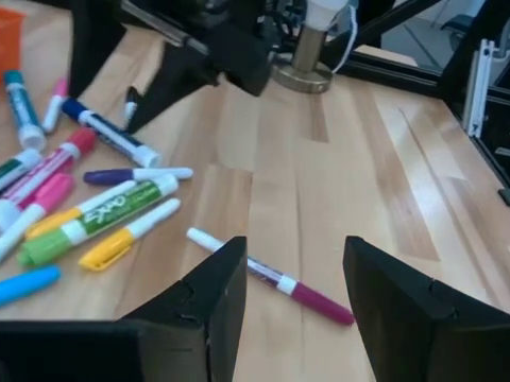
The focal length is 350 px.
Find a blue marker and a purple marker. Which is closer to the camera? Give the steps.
Blue marker: pixel (24, 284), depth ≈ 20.2 cm
Purple marker: pixel (105, 176), depth ≈ 27.9 cm
Compare the depths: 20.2 < 27.9
Answer: blue marker
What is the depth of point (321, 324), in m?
0.239
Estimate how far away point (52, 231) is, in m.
0.226
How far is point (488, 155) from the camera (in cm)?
48.4
